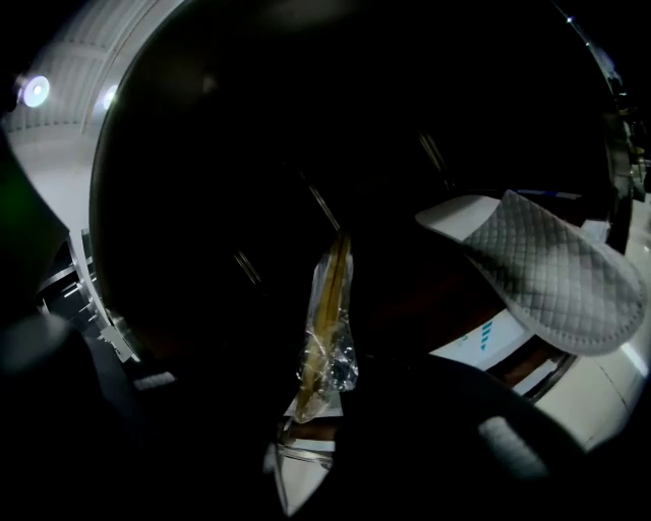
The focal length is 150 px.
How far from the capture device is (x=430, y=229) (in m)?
0.194

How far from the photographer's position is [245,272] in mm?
545
